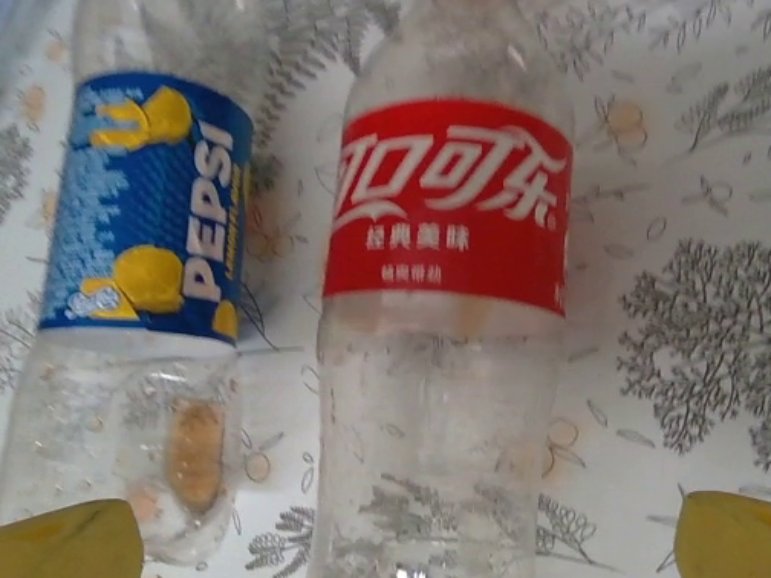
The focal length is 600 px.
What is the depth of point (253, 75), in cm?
21.3
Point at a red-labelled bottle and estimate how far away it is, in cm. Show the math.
Pixel: (442, 326)
Endpoints: (324, 289), (563, 310)
Span in pixels = √((563 - 324)² + (310 - 289)²) = 240 px
Physical span ≈ 5.6 cm
Distance = focal length × physical span / span in pixels = 600 × 5.6 / 240 = 14.0 cm
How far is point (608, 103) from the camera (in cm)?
18.6
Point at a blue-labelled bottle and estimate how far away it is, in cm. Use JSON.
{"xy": [126, 410], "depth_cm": 21.8}
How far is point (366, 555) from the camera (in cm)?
17.9
